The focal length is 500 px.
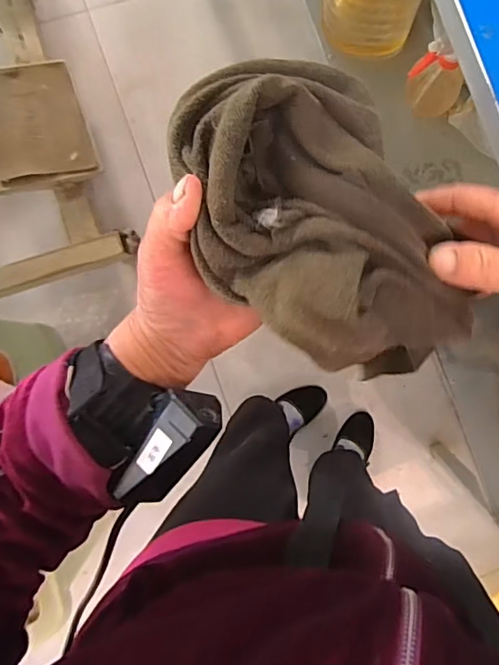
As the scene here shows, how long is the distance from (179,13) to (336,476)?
3.848 feet

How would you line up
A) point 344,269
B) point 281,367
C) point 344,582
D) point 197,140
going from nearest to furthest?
point 344,269
point 197,140
point 344,582
point 281,367

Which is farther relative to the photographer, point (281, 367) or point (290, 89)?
point (281, 367)

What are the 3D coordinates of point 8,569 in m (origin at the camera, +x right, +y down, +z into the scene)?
(-0.118, 0.120, 0.316)

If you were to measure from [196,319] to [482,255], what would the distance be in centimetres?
16.3

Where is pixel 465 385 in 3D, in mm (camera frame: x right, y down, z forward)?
(351, 80, 751)

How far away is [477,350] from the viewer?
747 mm

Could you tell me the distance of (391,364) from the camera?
34.1 cm

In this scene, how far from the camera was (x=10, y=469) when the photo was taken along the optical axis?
308 mm

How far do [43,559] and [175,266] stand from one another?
201mm

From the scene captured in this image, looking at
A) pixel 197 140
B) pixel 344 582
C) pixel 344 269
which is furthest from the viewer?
pixel 344 582

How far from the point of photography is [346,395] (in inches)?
46.74

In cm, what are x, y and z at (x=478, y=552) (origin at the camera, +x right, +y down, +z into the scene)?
(54.8, 50.6, 113.9)

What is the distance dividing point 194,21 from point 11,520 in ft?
4.22

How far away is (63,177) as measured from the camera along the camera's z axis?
1.24 metres

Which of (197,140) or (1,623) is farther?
(1,623)

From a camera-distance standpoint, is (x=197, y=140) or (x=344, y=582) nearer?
(x=197, y=140)

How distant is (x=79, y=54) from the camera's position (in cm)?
124.5

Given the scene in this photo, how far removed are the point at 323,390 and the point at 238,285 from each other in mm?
964

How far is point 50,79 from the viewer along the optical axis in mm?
1156

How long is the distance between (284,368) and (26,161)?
0.72m

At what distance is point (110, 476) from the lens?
31.2 centimetres

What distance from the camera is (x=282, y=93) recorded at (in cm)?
21.9
